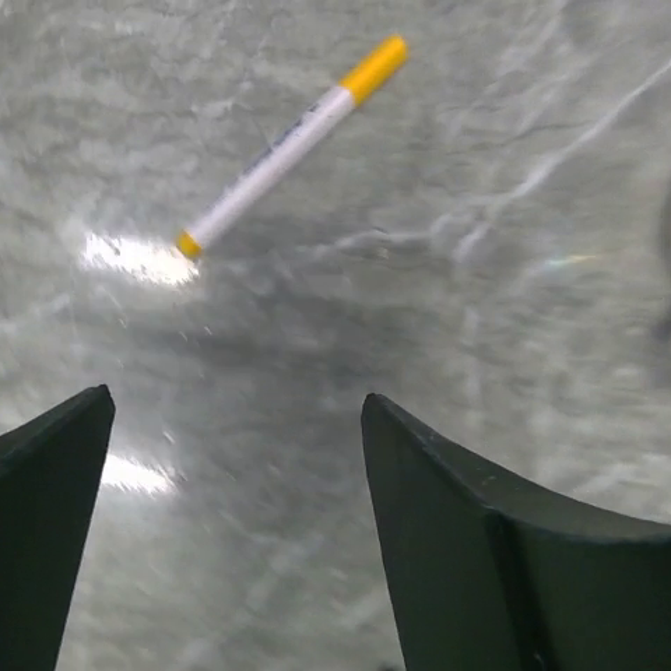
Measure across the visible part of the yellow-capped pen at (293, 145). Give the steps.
Physical span ≈ 12.3 cm
Opposite edges: (181, 251), (403, 42)
Span in the image = √((403 − 181)² + (251 − 42)²) = 305 px
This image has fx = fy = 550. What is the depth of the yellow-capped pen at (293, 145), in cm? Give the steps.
Distance = focal length × physical span / span in the image = 550 × 12.3 / 305 = 22.2 cm
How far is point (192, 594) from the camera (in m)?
0.25
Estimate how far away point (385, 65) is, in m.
0.22
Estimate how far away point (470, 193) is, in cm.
23.7
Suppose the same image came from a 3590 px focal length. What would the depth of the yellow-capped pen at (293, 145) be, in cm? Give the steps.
Distance = focal length × physical span / span in the image = 3590 × 12.3 / 305 = 144.8 cm
